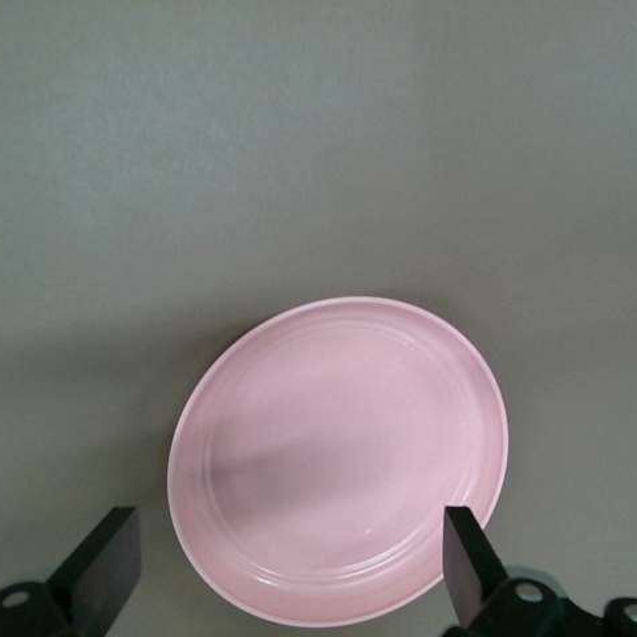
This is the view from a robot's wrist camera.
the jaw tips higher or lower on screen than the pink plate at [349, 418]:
Lower
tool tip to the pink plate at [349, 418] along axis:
14.3 centimetres
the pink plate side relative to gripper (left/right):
Right
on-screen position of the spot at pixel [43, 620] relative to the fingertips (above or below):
Below
